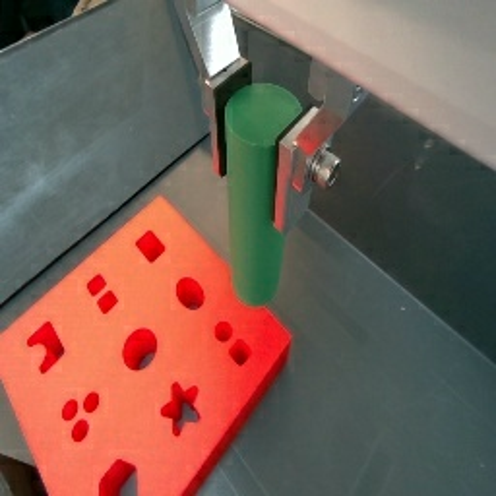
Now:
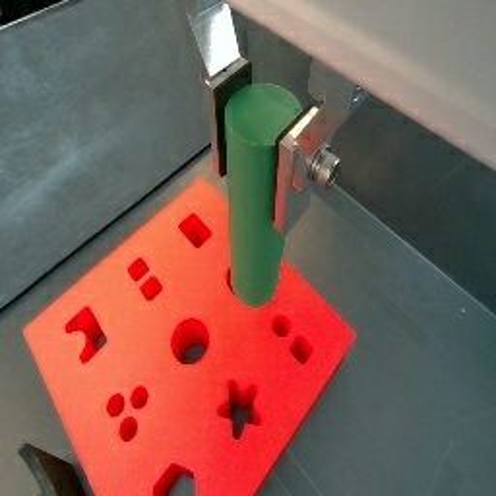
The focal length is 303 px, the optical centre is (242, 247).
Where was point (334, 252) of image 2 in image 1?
[285, 259]
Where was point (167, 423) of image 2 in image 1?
[115, 424]
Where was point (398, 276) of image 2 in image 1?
[344, 279]
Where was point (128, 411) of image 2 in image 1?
[81, 415]
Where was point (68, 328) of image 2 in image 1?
[30, 342]
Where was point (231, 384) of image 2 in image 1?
[174, 387]
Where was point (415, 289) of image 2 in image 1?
[360, 291]
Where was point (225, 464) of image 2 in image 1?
[165, 458]
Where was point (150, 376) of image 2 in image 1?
[102, 383]
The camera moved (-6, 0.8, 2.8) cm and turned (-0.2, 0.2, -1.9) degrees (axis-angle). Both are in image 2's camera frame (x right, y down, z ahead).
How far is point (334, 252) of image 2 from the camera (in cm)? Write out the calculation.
Match in image 1: (285, 259)
Lens distortion: small
Corrected for the turn = (285, 259) rotated by (0.2, -0.2, 1.9) degrees = (284, 259)
Parallax in x = 284 − 334 = -50 px
Pixels from centre = 284 − 242 = 42 px
Depth = (focal length × move right − pixels from centre × move ahead) ÷ parallax = (303 × (-6) − 42 × 2.8) ÷ (-50) = (-1818 − 117.6) ÷ (-50) = -1935.6 ÷ (-50) = 38.7 cm
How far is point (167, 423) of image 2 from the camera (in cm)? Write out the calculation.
Match in image 1: (115, 424)
Lens distortion: small, but non-square pixels can throw off triangulation
Depth by eye ≈ 25.0 cm
